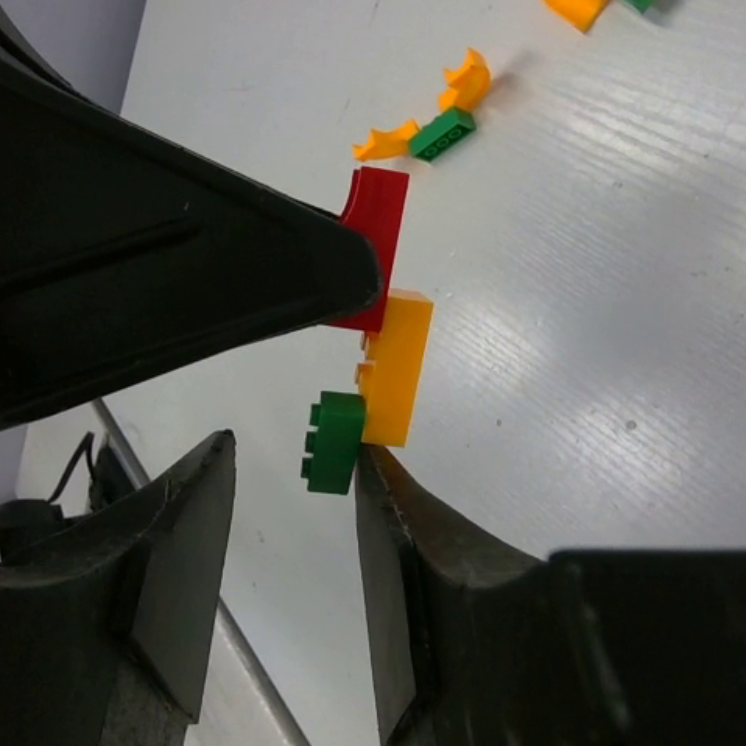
If pixels are streamed from the bottom row upward, does the red lego seen at (376,201) arrive before the small green lego seen at (338,416)?
Answer: no
On a round trip from its current spot to the curved orange lego seen at (383,144) and back, does the gripper's outbound leg head left in the camera view?
Answer: no
Would you agree or disagree with calling it a mistake to say the curved orange lego seen at (383,144) is left of the gripper from the camera's view?
Answer: agree
Which of the curved orange lego seen at (383,144) or the small green lego seen at (338,416) would a ball rolled straight from the camera at constant speed take longer to hit, if aimed at each in turn?
Answer: the curved orange lego
